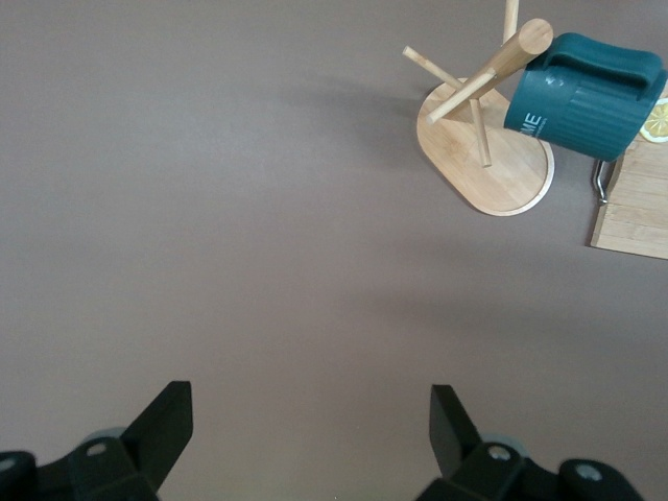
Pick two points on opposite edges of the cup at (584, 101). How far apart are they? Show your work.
Physical span ≈ 8.5 cm
Endpoints: (567, 148), (606, 43)
Apparent span = √((606 - 567)² + (148 - 43)²) = 112 px
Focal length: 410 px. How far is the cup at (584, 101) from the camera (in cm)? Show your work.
Depth = focal length × physical span / apparent span = 410 × 8.5 / 112 = 31.1 cm
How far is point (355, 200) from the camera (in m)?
0.60
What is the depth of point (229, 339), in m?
0.65
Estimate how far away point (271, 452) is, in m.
0.68
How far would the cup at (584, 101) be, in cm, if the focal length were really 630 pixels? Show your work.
Depth = focal length × physical span / apparent span = 630 × 8.5 / 112 = 47.8 cm
